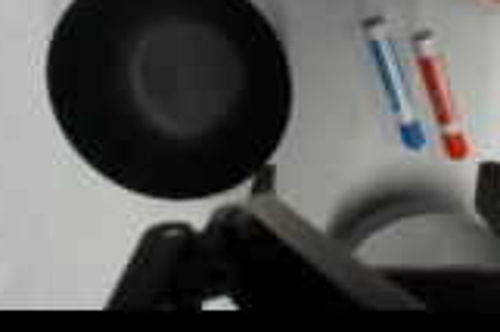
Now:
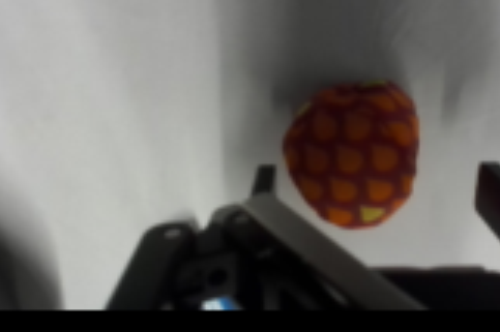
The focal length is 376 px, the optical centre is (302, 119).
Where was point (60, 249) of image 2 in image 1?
[291, 36]
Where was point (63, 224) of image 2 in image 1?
[296, 17]
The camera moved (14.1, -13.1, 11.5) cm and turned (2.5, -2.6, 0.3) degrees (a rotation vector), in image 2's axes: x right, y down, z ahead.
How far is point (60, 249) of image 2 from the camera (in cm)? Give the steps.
Match in image 1: (291, 36)
Lens distortion: small
Without the rotation = (291, 36) rotated by (-2.5, 2.6, -0.3) degrees = (308, 53)
Parallax in x = 308 - 60 = 248 px
Pixels from centre = 308 - 302 = 6 px
Depth = (focal length × move right - pixels from centre × move ahead) / parallax = (376 × 14.1 - 6 × 11.5) / 248 = (5301.6 - 69) / 248 = 5232.6 / 248 = 21.1 cm
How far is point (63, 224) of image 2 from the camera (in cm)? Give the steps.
Match in image 1: (296, 17)
Lens distortion: small
Without the rotation = (296, 17) rotated by (-2.5, 2.6, -0.3) degrees = (313, 34)
Parallax in x = 313 - 63 = 250 px
Pixels from centre = 313 - 302 = 11 px
Depth = (focal length × move right - pixels from centre × move ahead) / parallax = (376 × 14.1 - 11 × 11.5) / 250 = (5301.6 - 126.5) / 250 = 5175.1 / 250 = 20.7 cm
